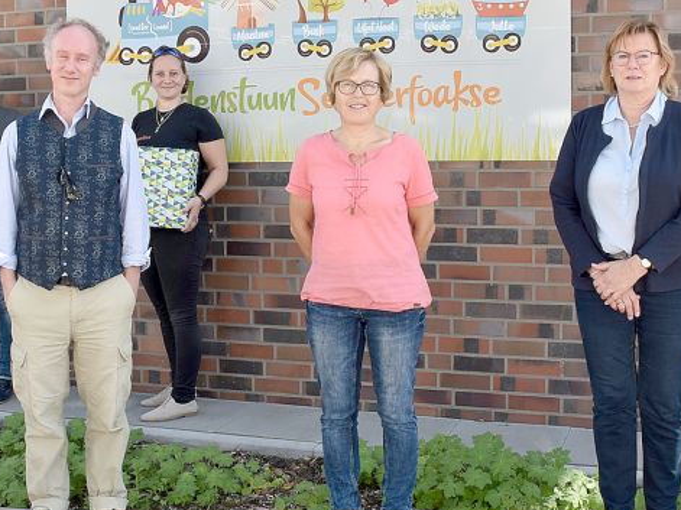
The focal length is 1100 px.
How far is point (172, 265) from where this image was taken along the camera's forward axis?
210 inches

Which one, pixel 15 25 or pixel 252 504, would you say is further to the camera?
pixel 15 25

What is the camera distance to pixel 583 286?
3850 millimetres

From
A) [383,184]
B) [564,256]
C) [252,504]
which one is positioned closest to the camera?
[383,184]

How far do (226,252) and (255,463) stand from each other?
55.6 inches

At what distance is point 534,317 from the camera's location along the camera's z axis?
5402 mm

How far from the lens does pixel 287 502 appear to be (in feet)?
14.5

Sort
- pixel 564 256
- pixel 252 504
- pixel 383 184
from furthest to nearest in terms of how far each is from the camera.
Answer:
pixel 564 256, pixel 252 504, pixel 383 184

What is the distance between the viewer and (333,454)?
4.00 meters

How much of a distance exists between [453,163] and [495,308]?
74 centimetres

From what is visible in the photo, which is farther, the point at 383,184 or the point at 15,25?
the point at 15,25

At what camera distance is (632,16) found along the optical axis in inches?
202

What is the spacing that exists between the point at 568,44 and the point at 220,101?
1.81 metres

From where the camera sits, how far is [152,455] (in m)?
4.76

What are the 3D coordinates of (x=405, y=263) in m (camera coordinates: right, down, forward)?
(0.22, 0.03, 3.82)

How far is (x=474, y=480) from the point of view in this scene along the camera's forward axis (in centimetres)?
426

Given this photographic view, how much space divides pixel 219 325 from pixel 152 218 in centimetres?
94

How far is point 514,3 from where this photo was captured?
5.24 meters

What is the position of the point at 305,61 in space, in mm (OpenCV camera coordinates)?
(-179, -989, 5604)

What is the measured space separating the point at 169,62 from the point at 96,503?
7.16 ft

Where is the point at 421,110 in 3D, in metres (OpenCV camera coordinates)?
(0.40, -0.71, 5.44)

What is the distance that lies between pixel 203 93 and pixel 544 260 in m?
1.98

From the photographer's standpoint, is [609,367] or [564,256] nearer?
[609,367]
